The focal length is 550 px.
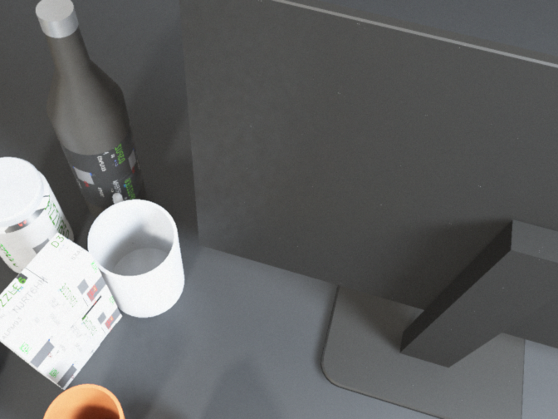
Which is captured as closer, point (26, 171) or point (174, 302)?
point (26, 171)

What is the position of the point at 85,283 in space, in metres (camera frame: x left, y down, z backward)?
(0.177, 0.068, -0.490)

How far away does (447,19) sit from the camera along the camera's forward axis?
912 mm

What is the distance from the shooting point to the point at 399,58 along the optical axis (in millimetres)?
302

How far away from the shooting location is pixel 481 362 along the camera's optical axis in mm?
622

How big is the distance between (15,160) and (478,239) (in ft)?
1.48

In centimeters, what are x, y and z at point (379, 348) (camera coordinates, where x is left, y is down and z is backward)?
(-11.3, 15.6, -61.8)

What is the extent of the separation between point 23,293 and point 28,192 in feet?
0.43

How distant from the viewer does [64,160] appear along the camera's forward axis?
71.4 cm

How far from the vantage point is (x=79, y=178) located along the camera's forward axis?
1.948ft

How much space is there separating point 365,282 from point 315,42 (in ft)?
0.99

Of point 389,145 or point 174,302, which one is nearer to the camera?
point 389,145

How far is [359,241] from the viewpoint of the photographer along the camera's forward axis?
483 mm

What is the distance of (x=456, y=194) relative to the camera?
15.42 inches

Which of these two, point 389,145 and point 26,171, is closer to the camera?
point 389,145

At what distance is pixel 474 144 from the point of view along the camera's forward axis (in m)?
0.34

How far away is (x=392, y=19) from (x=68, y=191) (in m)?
0.53
